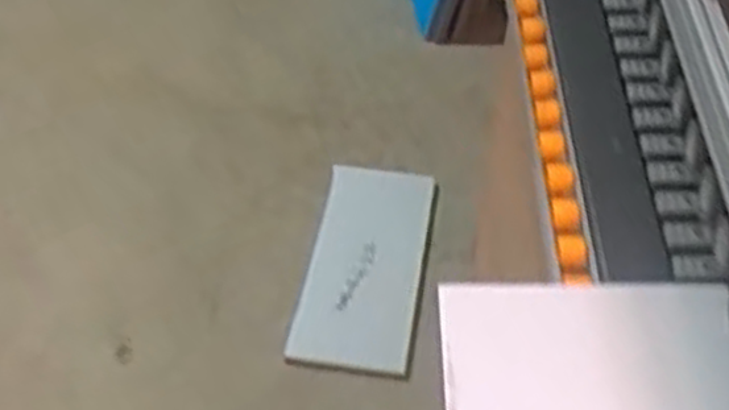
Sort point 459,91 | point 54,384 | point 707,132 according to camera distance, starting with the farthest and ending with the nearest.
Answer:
1. point 459,91
2. point 54,384
3. point 707,132

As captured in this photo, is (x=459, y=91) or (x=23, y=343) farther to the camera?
(x=459, y=91)

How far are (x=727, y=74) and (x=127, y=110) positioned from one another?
4.370ft

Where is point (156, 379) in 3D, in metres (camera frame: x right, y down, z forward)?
(-0.347, 0.289, 1.654)

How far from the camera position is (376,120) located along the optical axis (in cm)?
204.8

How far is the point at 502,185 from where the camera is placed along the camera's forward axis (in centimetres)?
191.5

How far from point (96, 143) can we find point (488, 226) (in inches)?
30.06

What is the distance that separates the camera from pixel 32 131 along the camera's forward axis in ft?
6.147

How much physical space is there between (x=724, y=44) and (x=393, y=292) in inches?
36.79

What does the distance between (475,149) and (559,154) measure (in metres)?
1.014

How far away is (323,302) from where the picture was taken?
5.667 feet

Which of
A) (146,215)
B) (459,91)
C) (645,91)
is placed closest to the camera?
(645,91)

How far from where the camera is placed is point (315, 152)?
1971 millimetres

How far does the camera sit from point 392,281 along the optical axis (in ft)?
5.677

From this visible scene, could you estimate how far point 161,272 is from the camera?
1753 millimetres

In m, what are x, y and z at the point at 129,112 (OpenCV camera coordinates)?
(-0.462, -0.183, 1.931)

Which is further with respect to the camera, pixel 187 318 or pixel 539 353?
pixel 187 318

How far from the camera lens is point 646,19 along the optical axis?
107.8 cm

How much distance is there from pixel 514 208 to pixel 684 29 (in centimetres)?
96.2

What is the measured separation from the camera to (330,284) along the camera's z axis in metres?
1.741

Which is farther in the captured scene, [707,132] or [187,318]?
[187,318]

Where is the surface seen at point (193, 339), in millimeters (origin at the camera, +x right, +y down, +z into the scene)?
(-292, 229, 1691)

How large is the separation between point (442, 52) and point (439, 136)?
0.231 metres
